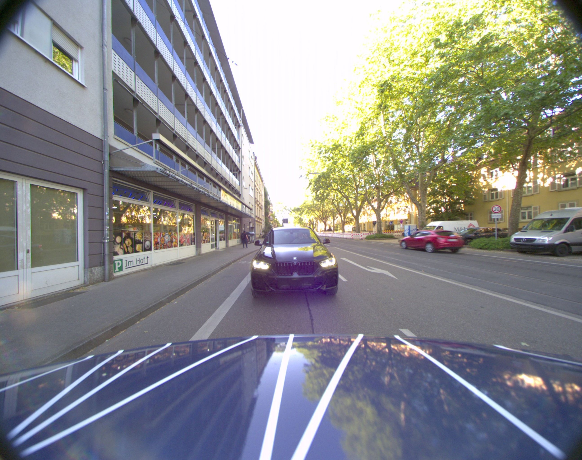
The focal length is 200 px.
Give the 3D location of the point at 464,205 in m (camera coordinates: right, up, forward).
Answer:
(26.62, 4.18, 31.57)

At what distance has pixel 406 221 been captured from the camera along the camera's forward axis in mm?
46011

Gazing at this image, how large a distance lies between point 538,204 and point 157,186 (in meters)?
35.2

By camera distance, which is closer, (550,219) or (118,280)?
(118,280)

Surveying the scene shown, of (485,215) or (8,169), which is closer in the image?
(8,169)

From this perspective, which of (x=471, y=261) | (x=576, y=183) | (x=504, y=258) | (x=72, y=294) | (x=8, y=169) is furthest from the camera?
(x=576, y=183)

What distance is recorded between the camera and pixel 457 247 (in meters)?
11.2

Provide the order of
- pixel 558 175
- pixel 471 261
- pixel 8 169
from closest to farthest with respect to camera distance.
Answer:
pixel 8 169 < pixel 471 261 < pixel 558 175

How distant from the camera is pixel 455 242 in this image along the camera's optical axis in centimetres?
1127

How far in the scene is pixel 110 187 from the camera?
240 inches

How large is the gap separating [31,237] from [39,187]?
1.03m

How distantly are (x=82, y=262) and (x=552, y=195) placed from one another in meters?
36.3

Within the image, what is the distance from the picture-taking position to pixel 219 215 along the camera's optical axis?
17463mm

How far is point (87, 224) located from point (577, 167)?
1408 inches

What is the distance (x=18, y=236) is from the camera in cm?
393

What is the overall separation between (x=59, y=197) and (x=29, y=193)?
572mm

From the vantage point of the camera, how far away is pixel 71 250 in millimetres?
4991

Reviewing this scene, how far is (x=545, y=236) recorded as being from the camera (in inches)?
434

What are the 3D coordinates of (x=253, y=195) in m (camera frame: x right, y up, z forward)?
(-6.67, 6.45, 35.49)

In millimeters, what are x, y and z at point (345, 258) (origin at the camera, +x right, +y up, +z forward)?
(3044, -1513, 11645)

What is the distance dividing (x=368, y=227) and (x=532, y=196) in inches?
1713

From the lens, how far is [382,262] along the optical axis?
33.5 feet

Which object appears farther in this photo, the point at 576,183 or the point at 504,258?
the point at 576,183
